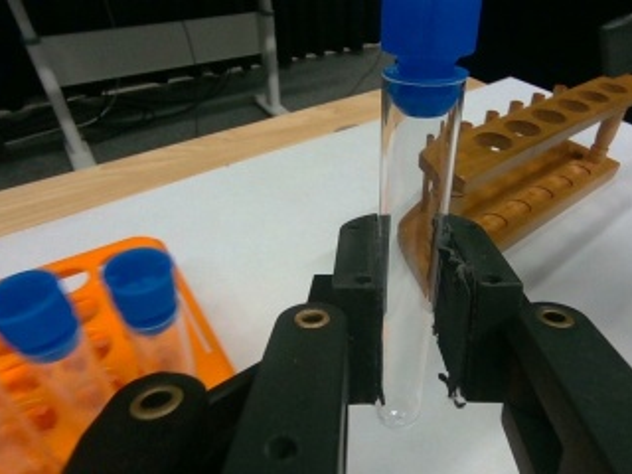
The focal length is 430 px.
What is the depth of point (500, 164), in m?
0.226
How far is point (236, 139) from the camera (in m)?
0.441
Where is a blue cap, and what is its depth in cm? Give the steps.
Pixel: (139, 269)
Endpoints: (129, 251), (164, 329)
Size in the image = sqrt((164 - 129)**2 + (329 - 251)**2) = 85 px
Actual size ~ 2.2 cm
Depth = focal length * actual size / size in the image = 430 * 2.2 / 85 = 11.1 cm
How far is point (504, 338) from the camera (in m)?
0.077
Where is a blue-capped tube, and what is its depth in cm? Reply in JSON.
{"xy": [429, 26], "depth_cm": 5.8}
